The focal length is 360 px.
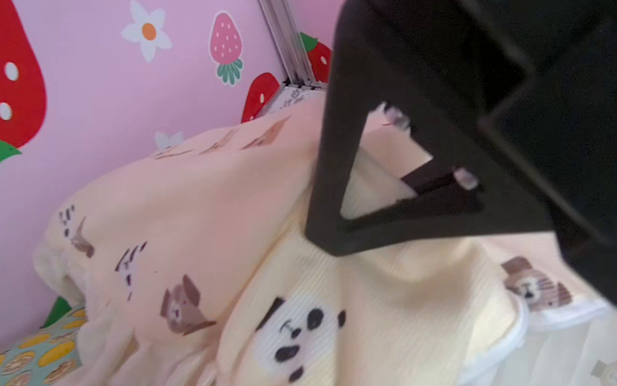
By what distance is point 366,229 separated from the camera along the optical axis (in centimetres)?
10.8

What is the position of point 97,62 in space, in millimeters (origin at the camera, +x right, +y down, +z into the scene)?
(-220, -131, 452)

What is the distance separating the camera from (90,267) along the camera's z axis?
0.259 meters

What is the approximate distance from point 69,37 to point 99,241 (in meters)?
0.267

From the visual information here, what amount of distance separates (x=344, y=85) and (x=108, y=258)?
21.2 cm

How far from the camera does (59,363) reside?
27.7 cm

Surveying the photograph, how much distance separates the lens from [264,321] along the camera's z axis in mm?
121

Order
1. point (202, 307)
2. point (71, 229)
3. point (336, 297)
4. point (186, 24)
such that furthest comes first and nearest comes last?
point (186, 24) > point (71, 229) > point (202, 307) > point (336, 297)

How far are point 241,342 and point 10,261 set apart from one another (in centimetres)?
41.5

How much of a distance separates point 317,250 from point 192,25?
482 millimetres

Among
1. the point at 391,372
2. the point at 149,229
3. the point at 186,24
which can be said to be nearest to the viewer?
the point at 391,372

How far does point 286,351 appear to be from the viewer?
11.3cm

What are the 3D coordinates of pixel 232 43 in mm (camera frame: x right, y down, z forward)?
(-105, -207, 581)

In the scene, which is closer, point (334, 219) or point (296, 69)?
point (334, 219)

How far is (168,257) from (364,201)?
118 mm

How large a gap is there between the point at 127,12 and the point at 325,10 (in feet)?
0.873

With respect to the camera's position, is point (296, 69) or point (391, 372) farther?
point (296, 69)

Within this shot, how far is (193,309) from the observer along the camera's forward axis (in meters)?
0.161

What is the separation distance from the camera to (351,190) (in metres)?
0.114

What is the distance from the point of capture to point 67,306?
48.3 centimetres

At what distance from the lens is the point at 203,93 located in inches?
22.19

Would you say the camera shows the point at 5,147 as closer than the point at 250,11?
Yes

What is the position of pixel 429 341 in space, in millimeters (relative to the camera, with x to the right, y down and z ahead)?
(33, 38, 93)
